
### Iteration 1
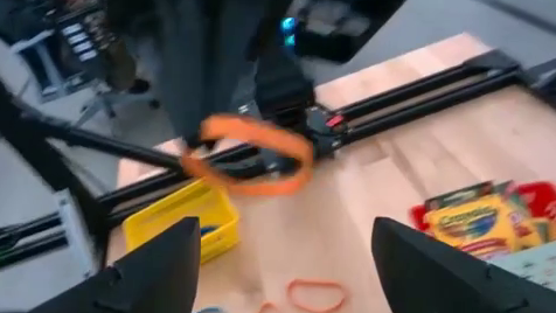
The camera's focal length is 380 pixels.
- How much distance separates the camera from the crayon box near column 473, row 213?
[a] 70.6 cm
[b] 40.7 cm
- [b] 40.7 cm
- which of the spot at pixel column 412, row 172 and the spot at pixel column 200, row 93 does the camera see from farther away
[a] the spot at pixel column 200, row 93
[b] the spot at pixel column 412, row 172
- [b] the spot at pixel column 412, row 172
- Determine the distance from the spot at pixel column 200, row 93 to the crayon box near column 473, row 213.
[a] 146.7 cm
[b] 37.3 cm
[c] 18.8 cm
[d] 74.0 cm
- [b] 37.3 cm

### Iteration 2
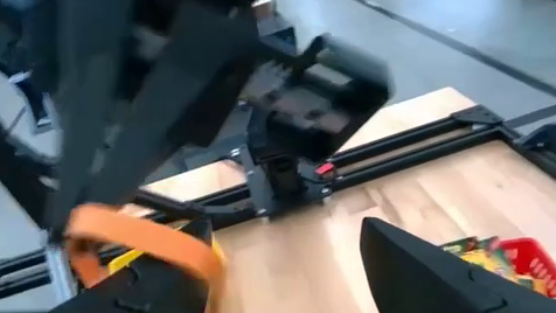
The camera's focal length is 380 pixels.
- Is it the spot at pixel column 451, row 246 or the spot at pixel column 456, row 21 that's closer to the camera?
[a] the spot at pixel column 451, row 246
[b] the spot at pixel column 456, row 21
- [a] the spot at pixel column 451, row 246
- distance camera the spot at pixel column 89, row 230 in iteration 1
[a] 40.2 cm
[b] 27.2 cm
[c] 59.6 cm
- [c] 59.6 cm

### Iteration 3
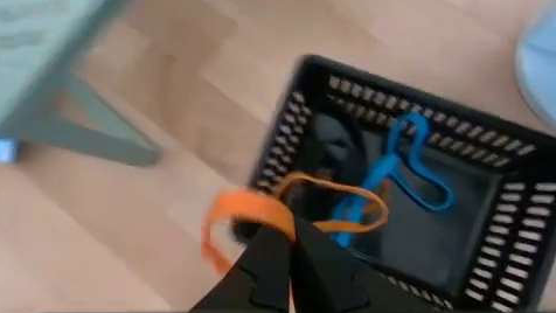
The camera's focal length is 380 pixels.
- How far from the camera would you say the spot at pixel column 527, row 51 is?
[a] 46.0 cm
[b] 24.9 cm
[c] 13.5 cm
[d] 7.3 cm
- [b] 24.9 cm
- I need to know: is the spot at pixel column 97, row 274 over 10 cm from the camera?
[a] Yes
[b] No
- [a] Yes
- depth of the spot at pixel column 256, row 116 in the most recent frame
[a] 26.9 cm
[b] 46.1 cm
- [a] 26.9 cm
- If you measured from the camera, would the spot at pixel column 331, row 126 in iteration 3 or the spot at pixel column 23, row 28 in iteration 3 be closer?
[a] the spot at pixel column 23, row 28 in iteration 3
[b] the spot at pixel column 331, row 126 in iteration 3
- [a] the spot at pixel column 23, row 28 in iteration 3
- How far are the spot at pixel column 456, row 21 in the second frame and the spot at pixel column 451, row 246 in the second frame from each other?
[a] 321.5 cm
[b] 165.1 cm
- [a] 321.5 cm
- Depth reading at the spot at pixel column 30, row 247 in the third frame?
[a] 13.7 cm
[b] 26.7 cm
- [b] 26.7 cm
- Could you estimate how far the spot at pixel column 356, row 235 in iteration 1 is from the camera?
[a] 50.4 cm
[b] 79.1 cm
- [a] 50.4 cm
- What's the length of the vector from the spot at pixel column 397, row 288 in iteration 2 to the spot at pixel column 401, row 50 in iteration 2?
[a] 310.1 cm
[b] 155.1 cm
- [a] 310.1 cm
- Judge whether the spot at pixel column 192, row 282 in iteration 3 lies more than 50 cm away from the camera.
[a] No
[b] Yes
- [a] No
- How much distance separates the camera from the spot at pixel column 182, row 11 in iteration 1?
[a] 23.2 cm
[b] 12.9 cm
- [b] 12.9 cm
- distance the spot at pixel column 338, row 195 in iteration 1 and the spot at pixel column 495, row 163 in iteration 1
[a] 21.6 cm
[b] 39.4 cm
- [a] 21.6 cm
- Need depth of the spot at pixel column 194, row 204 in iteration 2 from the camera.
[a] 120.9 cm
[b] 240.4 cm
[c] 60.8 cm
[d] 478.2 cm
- [c] 60.8 cm
